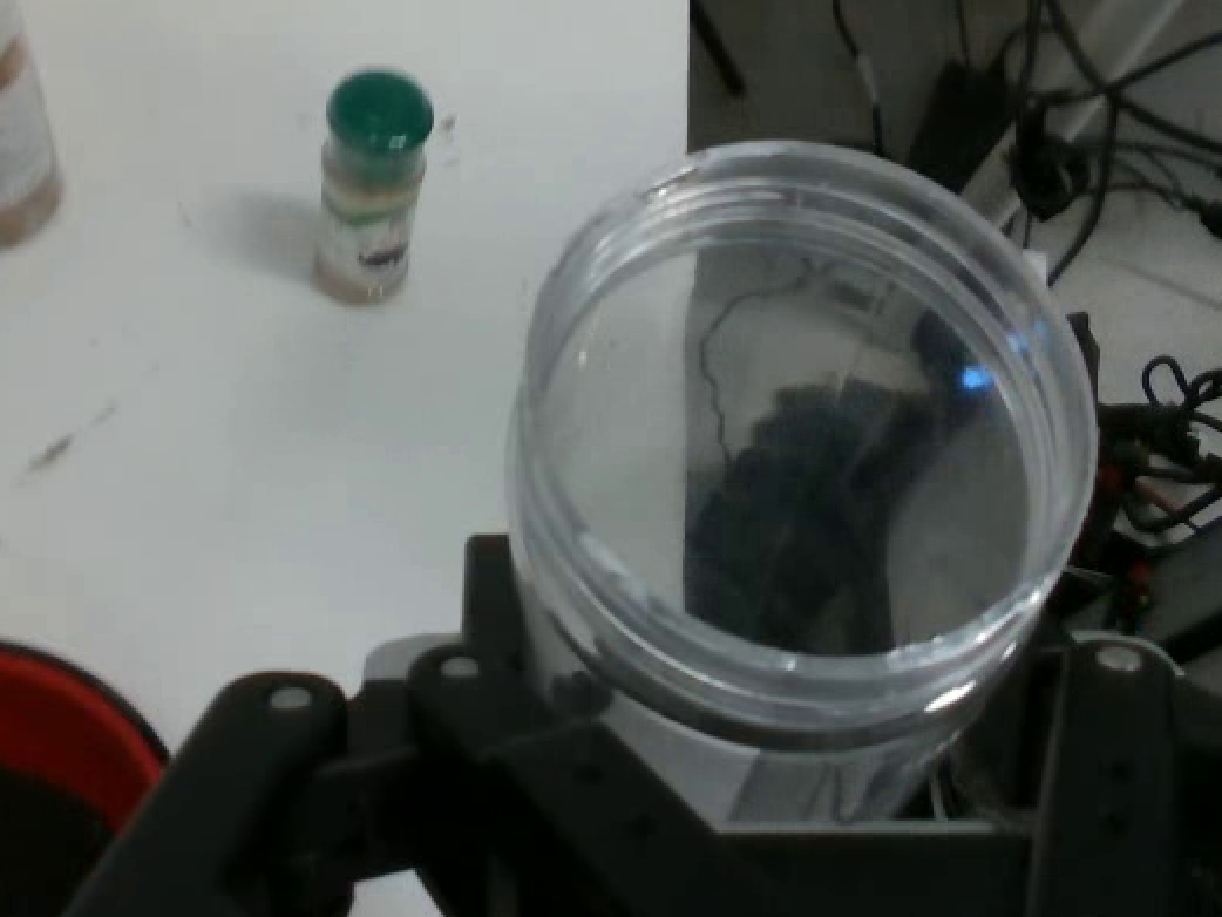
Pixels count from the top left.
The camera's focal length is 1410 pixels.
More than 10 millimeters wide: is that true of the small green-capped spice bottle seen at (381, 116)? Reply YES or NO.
YES
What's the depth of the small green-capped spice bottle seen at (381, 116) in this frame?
0.487 meters
